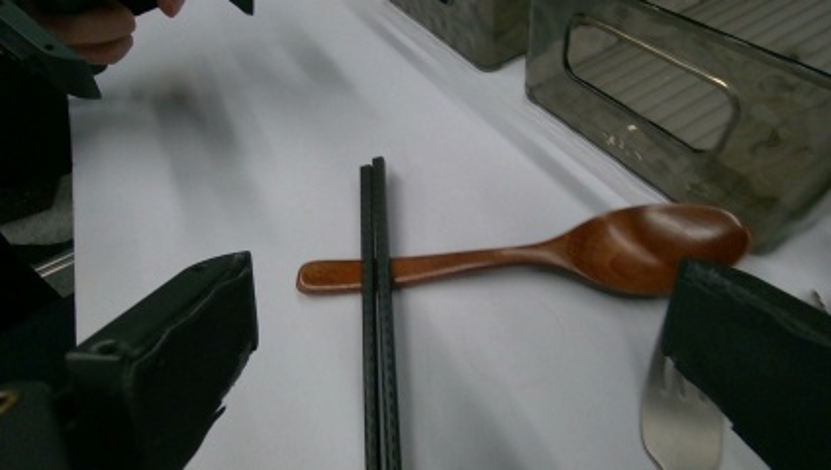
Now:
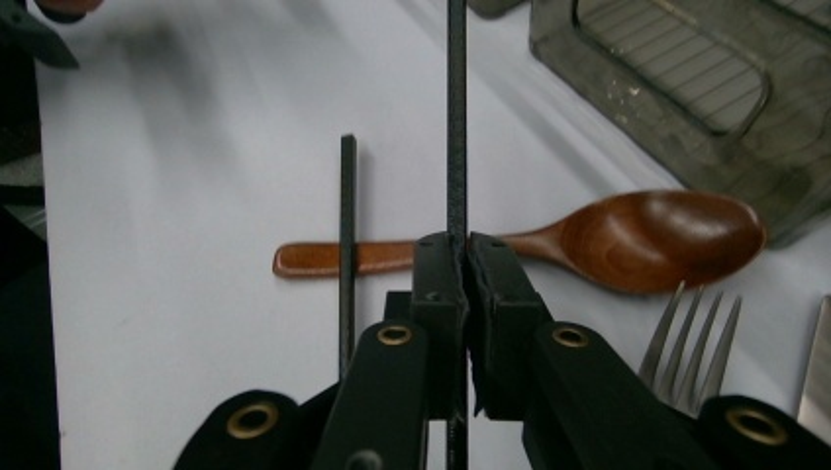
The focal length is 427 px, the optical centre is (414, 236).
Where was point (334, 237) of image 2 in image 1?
[355, 255]
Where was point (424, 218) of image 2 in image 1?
[438, 237]
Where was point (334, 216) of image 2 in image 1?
[354, 237]
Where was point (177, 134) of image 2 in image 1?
[202, 170]
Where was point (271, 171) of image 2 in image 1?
[292, 200]
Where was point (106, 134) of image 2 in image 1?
[134, 171]
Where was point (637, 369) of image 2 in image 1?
[647, 367]
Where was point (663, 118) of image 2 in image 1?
[650, 144]
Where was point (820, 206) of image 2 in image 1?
[794, 210]
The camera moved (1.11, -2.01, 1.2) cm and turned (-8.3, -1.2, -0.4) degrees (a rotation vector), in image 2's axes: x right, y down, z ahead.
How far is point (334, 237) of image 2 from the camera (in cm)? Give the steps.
Same point in image 1: (355, 255)
Lens distortion: small
Corrected for the turn = (355, 255) rotated by (8.3, 1.2, 0.4) degrees = (364, 193)
Parallax in y = 193 − 237 = -44 px
Pixels from centre = 193 − 236 = -43 px
Depth = (focal length × move down − pixels from centre × move ahead) / parallax = (427 × (-2.01) − (-43) × 1.2) / (-44) = (-858.27 − (-51.6)) / (-44) = -806.67 / (-44) = 18.3 cm
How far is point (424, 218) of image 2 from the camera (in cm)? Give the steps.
Same point in image 1: (438, 237)
Lens distortion: small
Corrected for the turn = (438, 237) rotated by (8.3, 1.2, 0.4) degrees = (448, 175)
Parallax in y = 175 − 218 = -43 px
Pixels from centre = 175 − 236 = -61 px
Depth = (focal length × move down − pixels from centre × move ahead) / parallax = (427 × (-2.01) − (-61) × 1.2) / (-43) = (-858.27 − (-73.2)) / (-43) = -785.07 / (-43) = 18.3 cm
